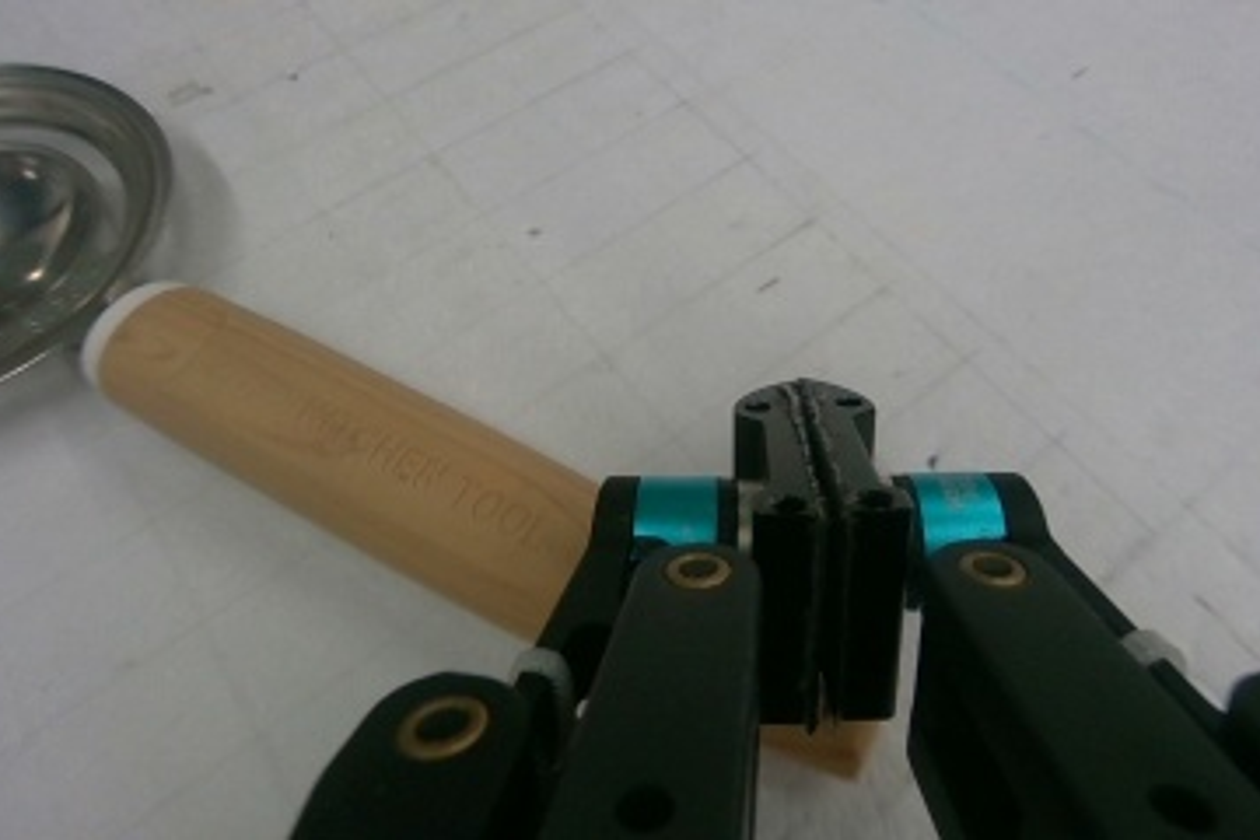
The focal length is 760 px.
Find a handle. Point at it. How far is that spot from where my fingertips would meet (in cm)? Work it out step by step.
Where the fingertips would meet: at (776, 463), depth ≈ 11.2 cm
Handle: at (414, 481), depth ≈ 10.5 cm
Ahead = object depth - fingertip depth = 10.5 - 11.2 = -0.7 cm
Right of the fingertips ≈ -5.0 cm
Down from the fingertips ≈ 0.2 cm
Distance = √(ahead² + right² + down²) = √((-0.7)² + (-5.0)² + 0.2²) = 5.1 cm
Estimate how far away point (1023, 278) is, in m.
0.136
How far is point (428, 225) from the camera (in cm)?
14.0
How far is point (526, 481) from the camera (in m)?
0.104
